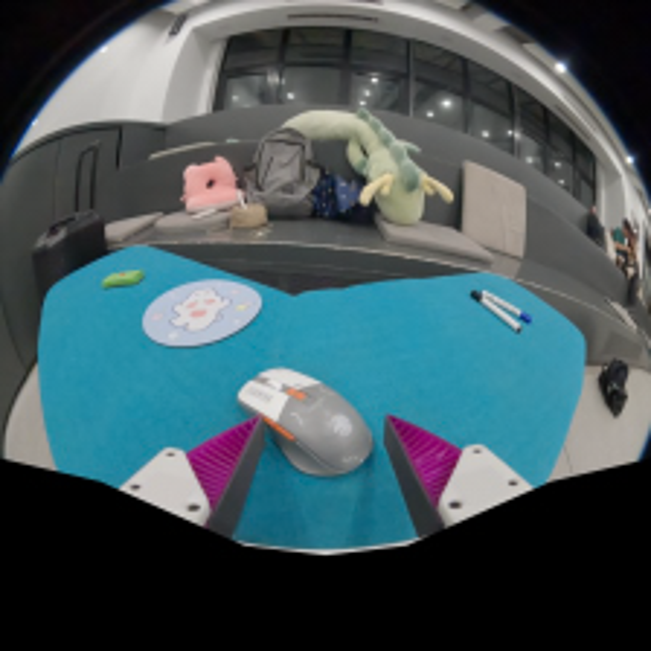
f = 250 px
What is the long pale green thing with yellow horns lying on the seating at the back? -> It is a plush toy that looks like a dragon.
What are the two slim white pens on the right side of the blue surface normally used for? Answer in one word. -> Writing
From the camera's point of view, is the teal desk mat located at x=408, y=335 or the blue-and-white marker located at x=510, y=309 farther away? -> The blue-and-white marker
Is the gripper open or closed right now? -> The gripper is open, with a gap between its two fingers.
